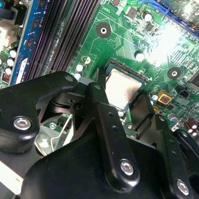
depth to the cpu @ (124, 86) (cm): 14.6
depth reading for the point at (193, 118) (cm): 17.4
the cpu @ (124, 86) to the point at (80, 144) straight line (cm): 8.6
